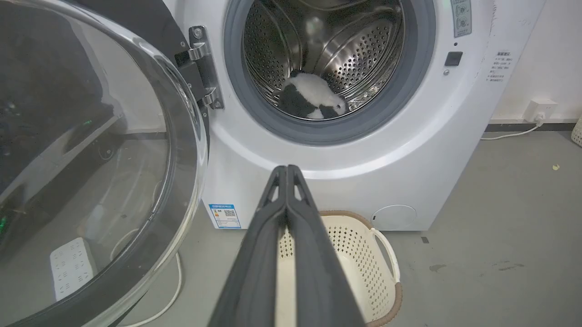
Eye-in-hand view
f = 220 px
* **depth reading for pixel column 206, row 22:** 0.337 metres.
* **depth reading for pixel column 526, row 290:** 0.486 metres.
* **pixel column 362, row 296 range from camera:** 0.487 metres.
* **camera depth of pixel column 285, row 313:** 0.479 metres.
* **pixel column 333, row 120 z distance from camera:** 0.478 metres.
